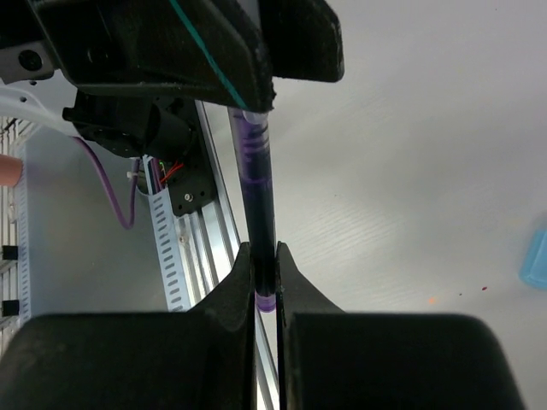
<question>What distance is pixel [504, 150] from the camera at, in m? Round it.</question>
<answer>0.26 meters.</answer>
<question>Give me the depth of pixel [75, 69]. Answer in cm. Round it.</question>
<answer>10 centimeters.</answer>
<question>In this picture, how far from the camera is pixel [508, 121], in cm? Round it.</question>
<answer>27 centimeters.</answer>
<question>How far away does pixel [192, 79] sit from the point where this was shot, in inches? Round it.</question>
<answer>3 inches.</answer>
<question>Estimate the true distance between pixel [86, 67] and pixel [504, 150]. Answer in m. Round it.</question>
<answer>0.29 meters.</answer>
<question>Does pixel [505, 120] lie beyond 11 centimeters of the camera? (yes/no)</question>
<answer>Yes.</answer>
